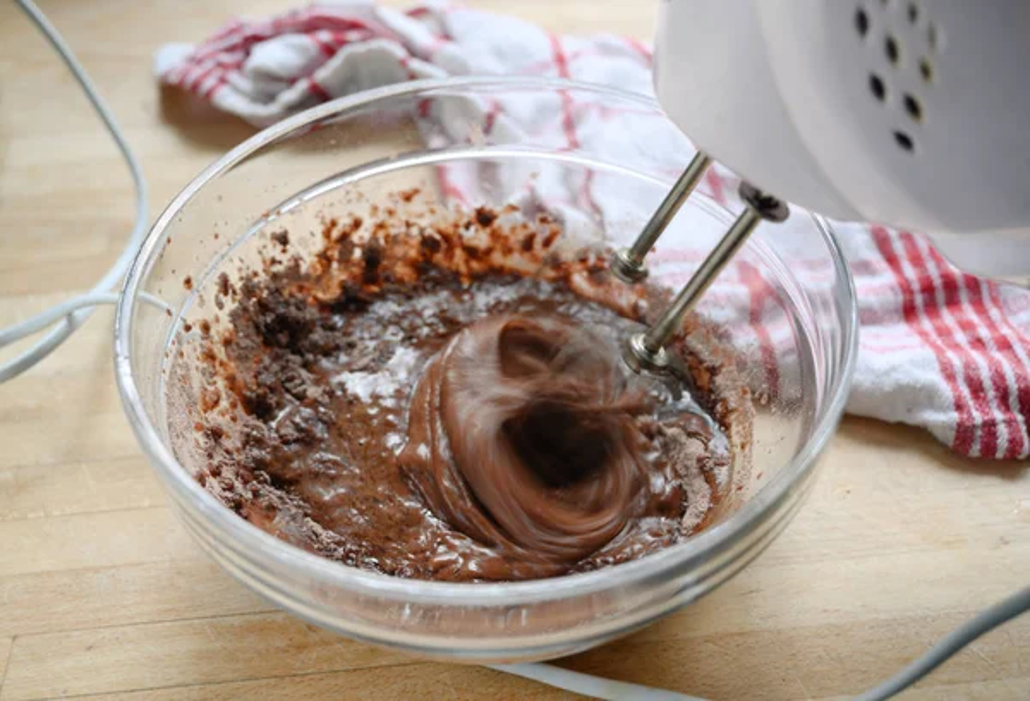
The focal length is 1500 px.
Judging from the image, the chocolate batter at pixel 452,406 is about 7.4 inches long.
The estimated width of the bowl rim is 7.8 inches.
